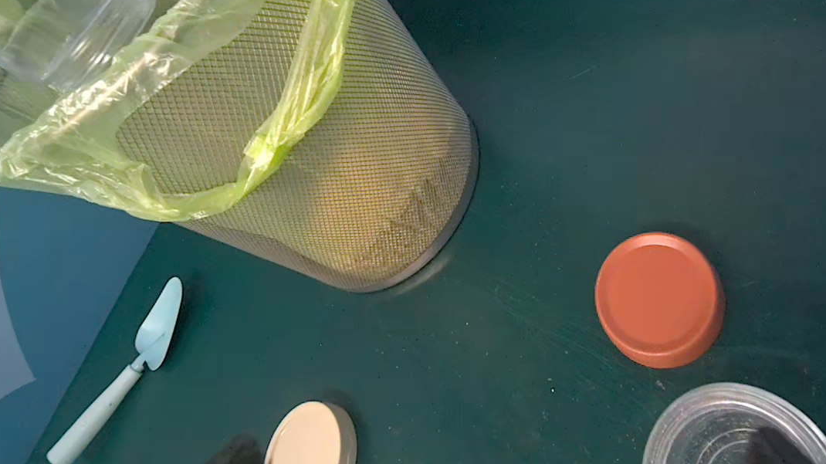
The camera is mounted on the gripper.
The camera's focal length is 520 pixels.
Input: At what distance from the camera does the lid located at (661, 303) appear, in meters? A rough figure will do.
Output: 0.35 m.
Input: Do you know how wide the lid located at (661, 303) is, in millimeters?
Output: The lid located at (661, 303): about 80 mm.
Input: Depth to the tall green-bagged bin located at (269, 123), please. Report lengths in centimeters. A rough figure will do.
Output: Roughly 30 cm.
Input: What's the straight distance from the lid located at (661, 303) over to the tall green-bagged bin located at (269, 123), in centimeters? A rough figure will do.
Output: 27 cm or so.
